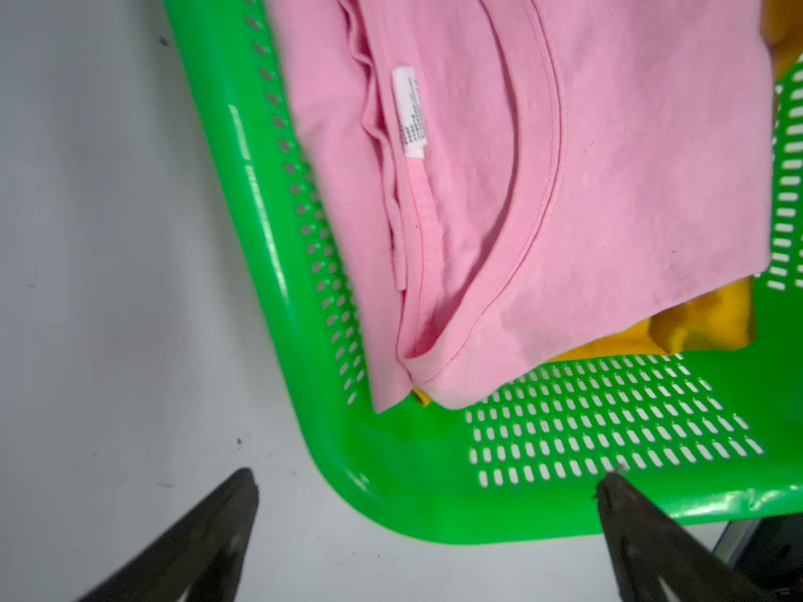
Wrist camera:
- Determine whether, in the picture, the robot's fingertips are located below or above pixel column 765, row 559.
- Above
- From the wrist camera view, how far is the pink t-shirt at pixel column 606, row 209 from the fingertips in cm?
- Around 14.0 centimetres
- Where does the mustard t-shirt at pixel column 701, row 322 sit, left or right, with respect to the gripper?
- Right
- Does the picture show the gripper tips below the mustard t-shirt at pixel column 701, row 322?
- Yes
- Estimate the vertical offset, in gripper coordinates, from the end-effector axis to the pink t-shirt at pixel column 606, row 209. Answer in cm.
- Up by 4.9 centimetres
